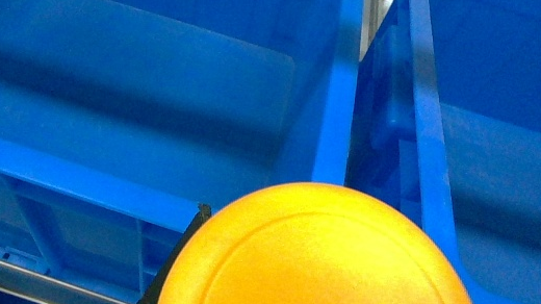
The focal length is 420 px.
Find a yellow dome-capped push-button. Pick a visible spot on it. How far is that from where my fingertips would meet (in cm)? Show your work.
Where the fingertips would meet: at (267, 227), depth ~ 10.1 cm
Yellow dome-capped push-button: at (307, 278), depth ~ 6.8 cm
Forward = object depth - fingertip depth = 6.8 - 10.1 = -3.3 cm
Right of the fingertips ~ 0.4 cm
Down from the fingertips ~ 0.1 cm
Distance = sqrt(forward**2 + right**2 + down**2) = sqrt((-3.3)**2 + 0.4**2 + 0.1**2) = 3.3 cm
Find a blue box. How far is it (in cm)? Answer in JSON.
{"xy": [456, 120], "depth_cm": 46.8}
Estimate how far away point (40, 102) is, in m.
0.396
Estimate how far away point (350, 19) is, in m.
0.280
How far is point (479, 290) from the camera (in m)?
0.171
